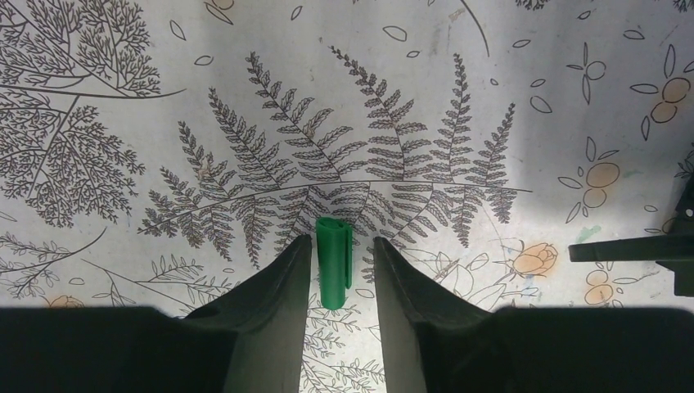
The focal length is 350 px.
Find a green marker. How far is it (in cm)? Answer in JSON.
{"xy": [333, 229], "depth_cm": 13.6}
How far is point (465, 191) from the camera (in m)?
0.141
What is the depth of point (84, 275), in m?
0.159
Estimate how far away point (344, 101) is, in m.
0.127
